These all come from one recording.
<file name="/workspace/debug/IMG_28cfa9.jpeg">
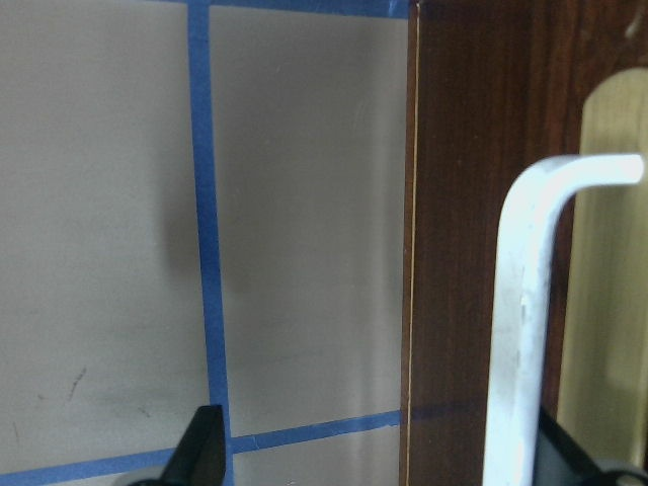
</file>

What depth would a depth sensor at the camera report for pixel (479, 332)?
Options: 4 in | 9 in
9 in
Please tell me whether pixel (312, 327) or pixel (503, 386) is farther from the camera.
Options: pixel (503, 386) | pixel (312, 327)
pixel (312, 327)
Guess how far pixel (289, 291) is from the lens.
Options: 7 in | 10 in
10 in
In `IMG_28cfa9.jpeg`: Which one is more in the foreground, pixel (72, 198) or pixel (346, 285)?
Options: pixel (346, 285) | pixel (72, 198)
pixel (72, 198)
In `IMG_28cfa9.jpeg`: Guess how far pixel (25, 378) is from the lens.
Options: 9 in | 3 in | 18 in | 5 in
9 in
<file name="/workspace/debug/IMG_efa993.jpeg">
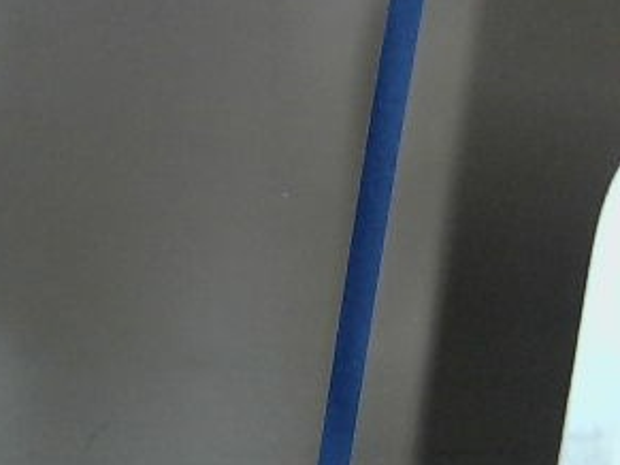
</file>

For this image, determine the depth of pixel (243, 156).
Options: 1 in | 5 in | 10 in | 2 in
10 in
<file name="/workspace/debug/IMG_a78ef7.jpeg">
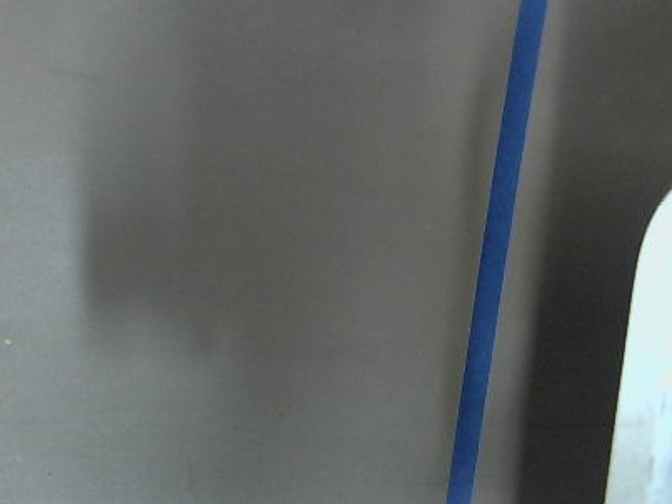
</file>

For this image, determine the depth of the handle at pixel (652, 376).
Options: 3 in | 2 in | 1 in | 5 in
5 in
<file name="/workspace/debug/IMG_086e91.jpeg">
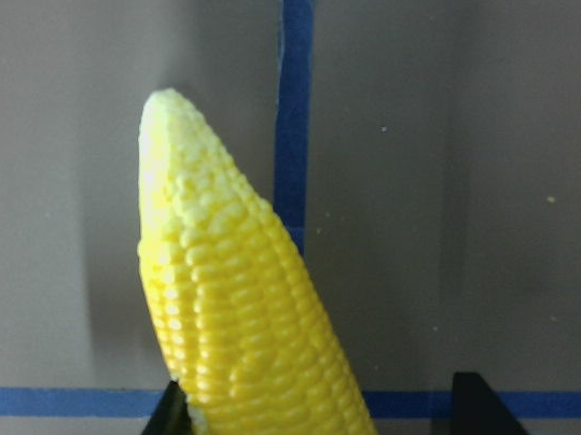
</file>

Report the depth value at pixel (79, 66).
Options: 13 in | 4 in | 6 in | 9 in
6 in
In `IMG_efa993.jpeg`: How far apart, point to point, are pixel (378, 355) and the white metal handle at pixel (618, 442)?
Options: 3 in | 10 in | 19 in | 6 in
6 in
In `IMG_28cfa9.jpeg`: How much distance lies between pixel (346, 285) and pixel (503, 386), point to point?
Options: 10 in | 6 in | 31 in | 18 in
6 in
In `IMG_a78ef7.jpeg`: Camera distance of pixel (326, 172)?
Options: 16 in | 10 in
10 in
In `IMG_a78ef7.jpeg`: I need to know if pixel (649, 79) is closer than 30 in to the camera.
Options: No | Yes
Yes
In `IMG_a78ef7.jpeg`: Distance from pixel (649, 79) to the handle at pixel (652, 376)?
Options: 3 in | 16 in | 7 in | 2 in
7 in
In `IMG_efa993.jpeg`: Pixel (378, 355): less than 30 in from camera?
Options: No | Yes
Yes
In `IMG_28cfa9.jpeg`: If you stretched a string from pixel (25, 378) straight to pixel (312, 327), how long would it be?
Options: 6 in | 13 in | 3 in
6 in
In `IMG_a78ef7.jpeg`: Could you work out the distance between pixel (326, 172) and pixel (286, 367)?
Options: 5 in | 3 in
3 in
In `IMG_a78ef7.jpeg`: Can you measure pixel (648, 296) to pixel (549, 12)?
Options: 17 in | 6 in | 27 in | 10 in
6 in
